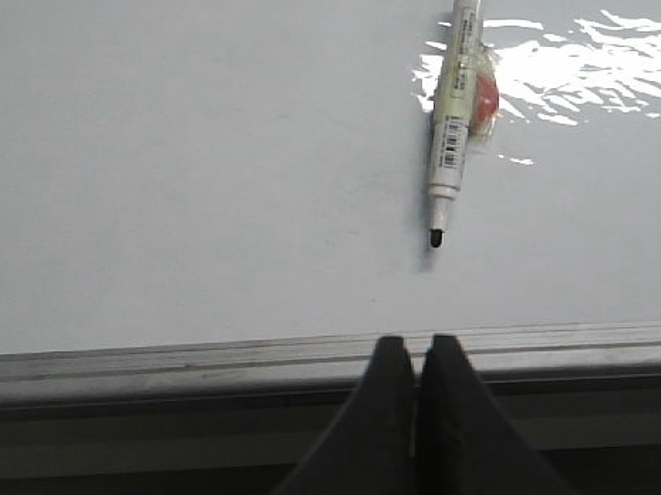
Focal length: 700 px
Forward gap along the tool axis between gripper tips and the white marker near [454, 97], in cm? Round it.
21
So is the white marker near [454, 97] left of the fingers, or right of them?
right
